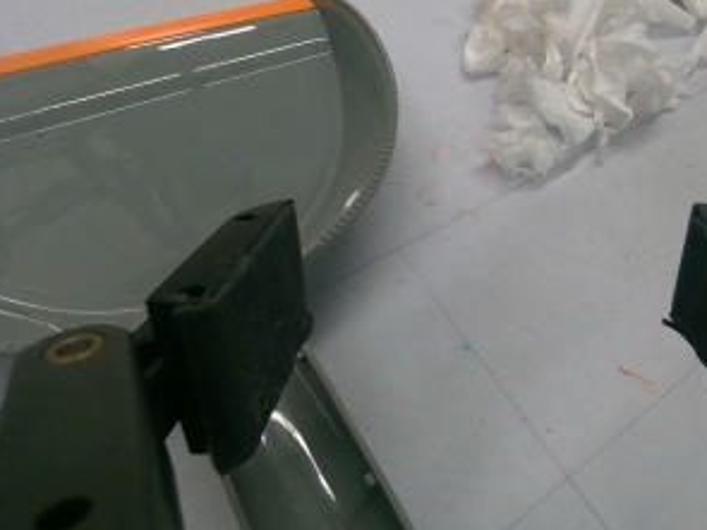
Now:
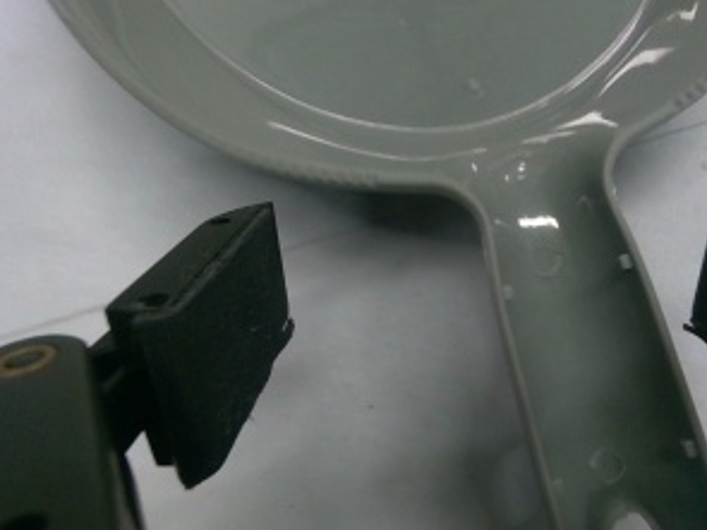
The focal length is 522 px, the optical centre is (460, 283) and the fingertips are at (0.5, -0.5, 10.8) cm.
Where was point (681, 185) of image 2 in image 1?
[384, 299]
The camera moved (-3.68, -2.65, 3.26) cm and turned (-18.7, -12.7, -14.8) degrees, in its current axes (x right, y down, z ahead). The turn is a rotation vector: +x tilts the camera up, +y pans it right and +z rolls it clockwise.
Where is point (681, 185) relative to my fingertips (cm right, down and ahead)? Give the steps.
Same point in image 1: (384, 299)
Lens distortion: small
Corrected for the turn = (384, 299) rotated by (18.7, 12.7, 14.8) degrees = (520, 120)
Shift in x = 520 - 681 = -161 px
Pixels from centre = 520 - 460 = 60 px
Depth = (focal length × move right - pixels from centre × move ahead) / shift = (522 × (-3.68) - 60 × 3.26) / (-161) = (-1920.96 - 195.6) / (-161) = -2116.56 / (-161) = 13.1 cm
Right of the camera = (x - centre x) × depth / focal length = (681 - 460) × 13.1 / 522 = 5.5 cm
Down from the camera = (y - centre y) × depth / focal length = (185 - 283) × 13.1 / 522 = -2.5 cm
Offset = (right, down, depth) - fingertips = (5.5, -2.5, 13.1) - (0.5, -0.5, 10.8) = (5.0, -2.0, 2.3) cm
Would closing now pinch that exact spot? no
